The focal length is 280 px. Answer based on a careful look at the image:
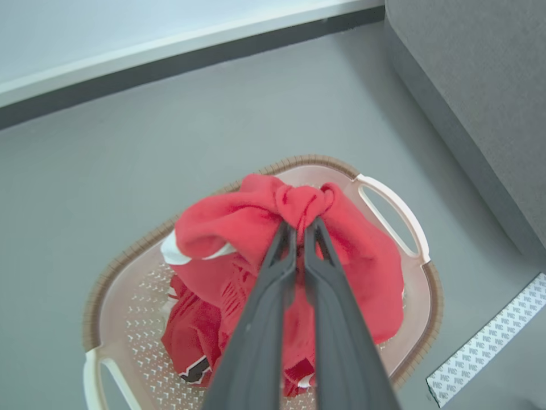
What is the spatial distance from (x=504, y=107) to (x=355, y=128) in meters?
0.222

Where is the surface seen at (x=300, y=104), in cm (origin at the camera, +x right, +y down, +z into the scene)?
(4.9, -17.8, 49.5)

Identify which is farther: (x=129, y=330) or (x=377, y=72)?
(x=377, y=72)

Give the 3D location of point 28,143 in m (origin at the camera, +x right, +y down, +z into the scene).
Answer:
(-0.356, -0.089, 0.420)

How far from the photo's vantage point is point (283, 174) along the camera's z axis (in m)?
0.300

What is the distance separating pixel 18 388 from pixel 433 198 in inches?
25.00

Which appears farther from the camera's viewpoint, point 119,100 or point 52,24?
point 119,100

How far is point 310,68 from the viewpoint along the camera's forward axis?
20.61 inches

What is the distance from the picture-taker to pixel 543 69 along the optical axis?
0.899 feet

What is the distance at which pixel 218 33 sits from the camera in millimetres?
451

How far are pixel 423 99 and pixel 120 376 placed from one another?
54.3cm

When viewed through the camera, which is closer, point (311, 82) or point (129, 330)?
point (129, 330)

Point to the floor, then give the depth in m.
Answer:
[103, 171], 0.418 m

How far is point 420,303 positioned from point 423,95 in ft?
1.148

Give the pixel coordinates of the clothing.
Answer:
[365,256]

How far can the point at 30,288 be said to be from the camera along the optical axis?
355mm

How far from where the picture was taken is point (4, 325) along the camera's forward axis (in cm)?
33.9

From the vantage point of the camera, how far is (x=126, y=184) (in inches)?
16.33

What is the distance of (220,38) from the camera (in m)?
0.460

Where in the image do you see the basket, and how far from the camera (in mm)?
(305, 158), 299 mm
